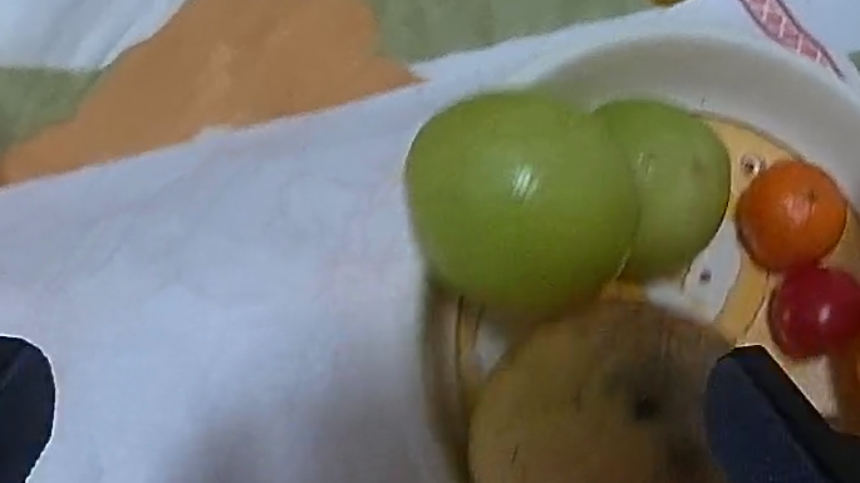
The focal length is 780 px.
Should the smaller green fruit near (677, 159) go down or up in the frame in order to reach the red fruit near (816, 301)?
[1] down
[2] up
1
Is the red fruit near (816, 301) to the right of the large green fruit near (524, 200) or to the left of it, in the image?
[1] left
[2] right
2
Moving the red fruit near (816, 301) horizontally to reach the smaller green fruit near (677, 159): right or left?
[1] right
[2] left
2
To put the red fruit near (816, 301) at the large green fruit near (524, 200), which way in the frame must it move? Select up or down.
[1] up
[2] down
1
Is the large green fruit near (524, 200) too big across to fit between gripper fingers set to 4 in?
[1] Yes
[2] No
2
